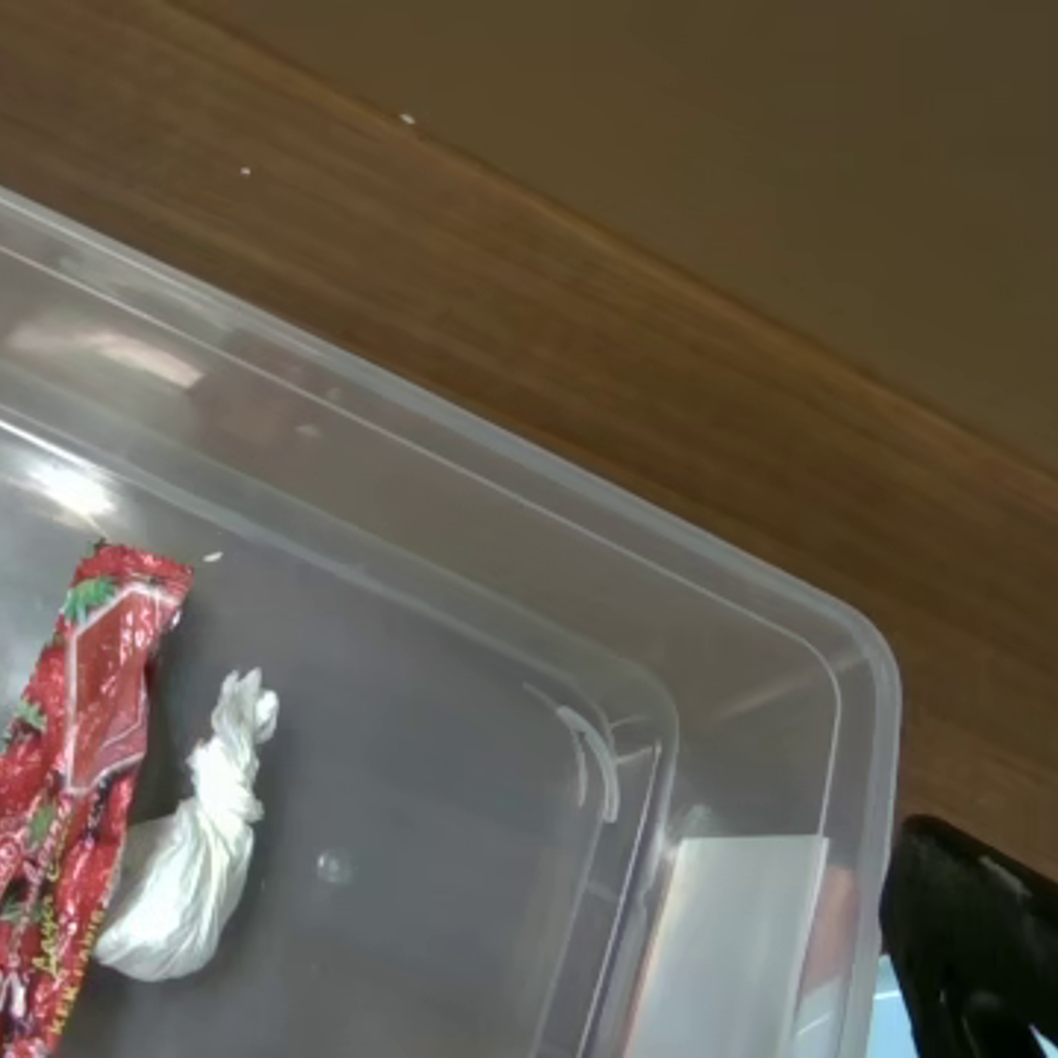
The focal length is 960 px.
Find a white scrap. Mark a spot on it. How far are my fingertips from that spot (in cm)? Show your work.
Where the fingertips would meet: at (423, 868), depth ≈ 9.5 cm
White scrap: at (195, 853), depth ≈ 24.3 cm
Forward = object depth − fingertip depth = 24.3 − 9.5 = 14.8 cm
Right of the fingertips ≈ -6.0 cm
Down from the fingertips ≈ 4.9 cm
Straight-line distance = √(forward² + right² + down²) = √(14.8² + (-6.0)² + 4.9²) = 16.7 cm
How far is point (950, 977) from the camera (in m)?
0.08
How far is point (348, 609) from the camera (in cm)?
30.6
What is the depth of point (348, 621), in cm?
30.4
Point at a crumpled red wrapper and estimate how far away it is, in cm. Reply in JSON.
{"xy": [63, 780], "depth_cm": 24.4}
